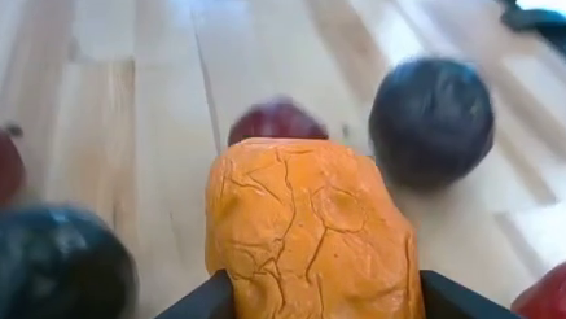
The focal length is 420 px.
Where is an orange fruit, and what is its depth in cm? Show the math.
Pixel: (319, 278)
Endpoints: (233, 289), (418, 261)
Size in pixels = √((418 − 233)² + (289 − 261)²) = 187 px
True size ≈ 4.4 cm
Distance = focal length × true size / size in pixels = 420 × 4.4 / 187 = 9.9 cm
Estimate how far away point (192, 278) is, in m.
0.184
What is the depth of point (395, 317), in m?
0.090
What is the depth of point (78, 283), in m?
0.130
